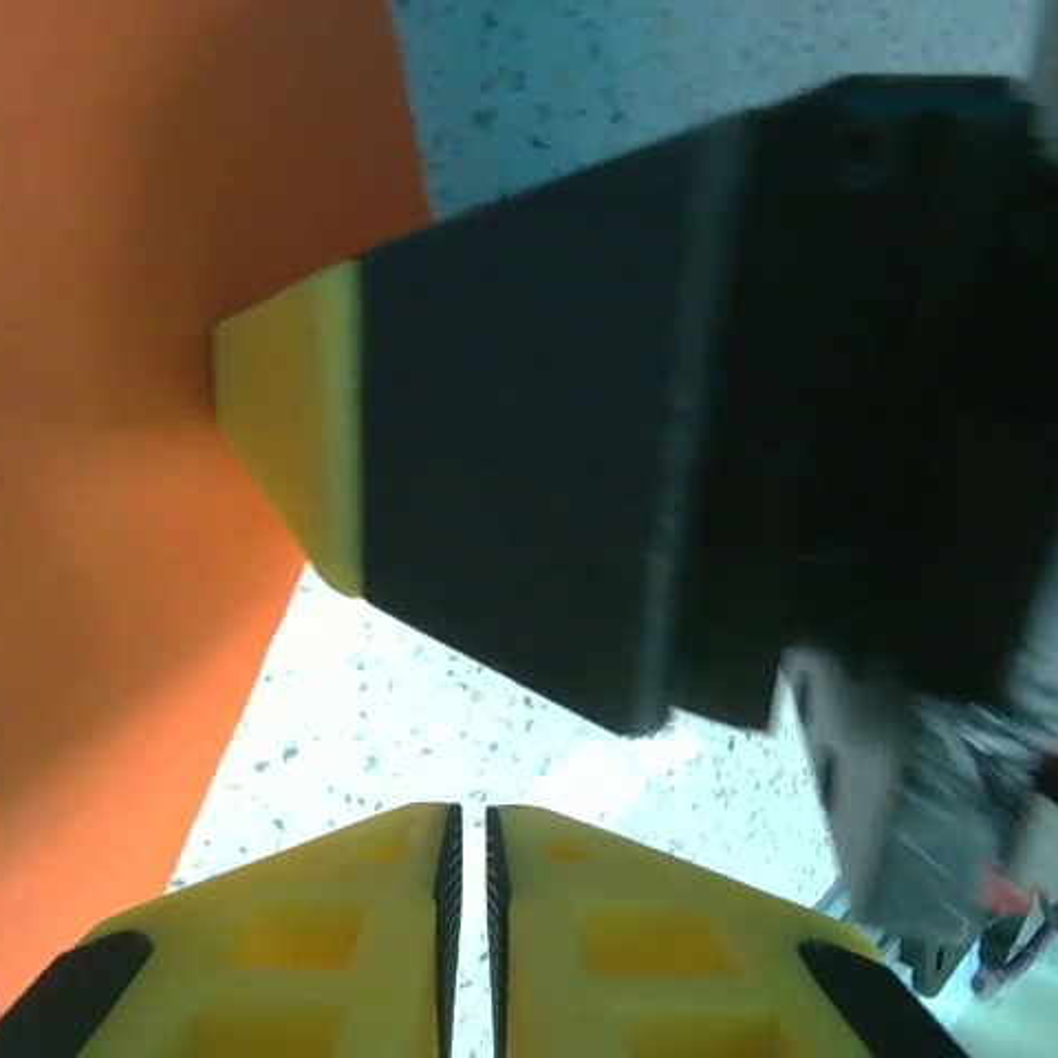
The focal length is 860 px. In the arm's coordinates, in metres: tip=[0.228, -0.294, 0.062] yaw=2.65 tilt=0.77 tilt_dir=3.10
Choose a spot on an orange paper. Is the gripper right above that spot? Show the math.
Orange paper: at (25, 567)
Where the gripper would land: (265, 712)
Offset right in the image ~ -0.032 m
Offset up in the image ~ 0.027 m
Image right, in the arm's axes = (cos(yaw), sin(yaw)) = (cos(2.65), sin(2.65)) = (-0.882, 0.472)
Image up, in the arm's axes = (-sin(yaw), cos(yaw)) = (-0.472, -0.882)
Move = offset right * image right + offset up * image up = -0.032 * (-0.882, 0.472) + 0.027 * (-0.472, -0.882) = (0.015, -0.039) m
Goal = tip + move = (0.228, -0.294) + (0.015, -0.039) = (0.243, -0.333) m
Length of the move = sqrt(0.015**2 + (-0.039)**2) = 0.042 m
Lined up (within 0.02 m)? 0.042 >= 0.02, so no
